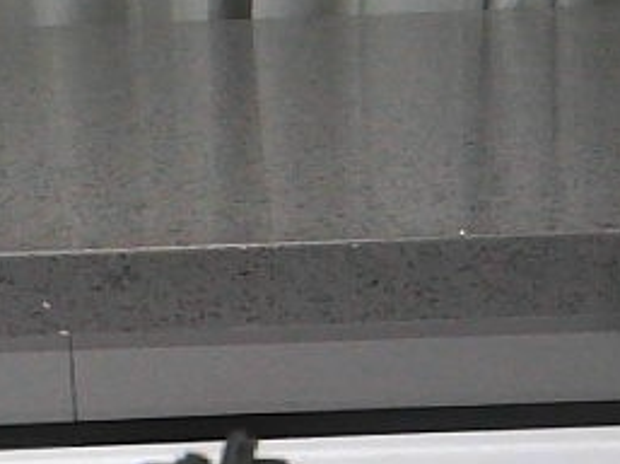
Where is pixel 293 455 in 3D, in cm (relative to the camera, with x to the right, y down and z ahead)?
(-0.8, 10.0, 53.0)

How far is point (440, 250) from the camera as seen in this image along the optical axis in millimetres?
517

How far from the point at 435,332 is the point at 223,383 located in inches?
3.92

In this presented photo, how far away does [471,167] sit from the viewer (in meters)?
0.615

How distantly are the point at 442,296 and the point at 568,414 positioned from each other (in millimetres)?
90

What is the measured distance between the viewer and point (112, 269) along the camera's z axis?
509 millimetres

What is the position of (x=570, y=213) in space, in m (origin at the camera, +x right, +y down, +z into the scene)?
(0.115, -0.008, 0.541)

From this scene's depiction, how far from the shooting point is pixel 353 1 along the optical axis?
1112mm

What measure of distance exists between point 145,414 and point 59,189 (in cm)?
12.8

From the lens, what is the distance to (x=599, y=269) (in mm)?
525

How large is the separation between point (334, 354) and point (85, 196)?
5.80 inches

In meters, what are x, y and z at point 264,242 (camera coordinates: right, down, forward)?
(-0.020, 0.005, 0.515)

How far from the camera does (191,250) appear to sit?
509 mm

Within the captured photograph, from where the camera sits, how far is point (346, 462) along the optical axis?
52.3 cm

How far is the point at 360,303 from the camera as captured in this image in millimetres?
523

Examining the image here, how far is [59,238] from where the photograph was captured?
1.712 feet
